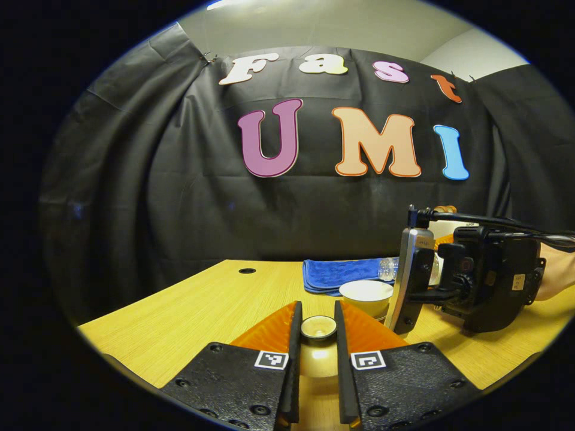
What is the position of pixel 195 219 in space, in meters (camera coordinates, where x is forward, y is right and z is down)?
(0.669, -0.351, 0.015)

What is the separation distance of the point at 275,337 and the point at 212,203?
67.1 centimetres

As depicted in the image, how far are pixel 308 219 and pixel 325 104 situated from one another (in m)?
0.517

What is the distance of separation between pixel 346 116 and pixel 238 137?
42.5 cm

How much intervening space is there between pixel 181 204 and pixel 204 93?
0.595m

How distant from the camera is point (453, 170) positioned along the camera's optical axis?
546 mm

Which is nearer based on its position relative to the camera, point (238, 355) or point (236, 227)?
point (238, 355)

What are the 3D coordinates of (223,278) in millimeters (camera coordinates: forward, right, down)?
(474, -178, 190)

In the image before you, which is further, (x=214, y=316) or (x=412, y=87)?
(x=412, y=87)

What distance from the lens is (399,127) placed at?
22.60 inches

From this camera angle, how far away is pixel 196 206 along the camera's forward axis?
2.203 ft

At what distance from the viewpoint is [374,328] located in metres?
0.093

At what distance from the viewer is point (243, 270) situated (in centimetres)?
56.3

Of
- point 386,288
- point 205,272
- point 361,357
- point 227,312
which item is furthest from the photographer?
point 205,272

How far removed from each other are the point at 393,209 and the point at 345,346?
2.100ft

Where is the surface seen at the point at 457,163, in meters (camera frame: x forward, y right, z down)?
(0.540, 0.697, -0.261)

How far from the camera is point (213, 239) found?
27.18 inches

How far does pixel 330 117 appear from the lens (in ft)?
2.020

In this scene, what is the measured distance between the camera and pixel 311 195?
0.643 meters

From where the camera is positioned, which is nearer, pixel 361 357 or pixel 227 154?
pixel 361 357

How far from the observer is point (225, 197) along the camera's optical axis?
2.268 feet

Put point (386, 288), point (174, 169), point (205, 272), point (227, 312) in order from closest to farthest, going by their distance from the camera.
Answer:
point (386, 288) < point (227, 312) < point (205, 272) < point (174, 169)

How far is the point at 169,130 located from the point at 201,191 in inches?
13.53
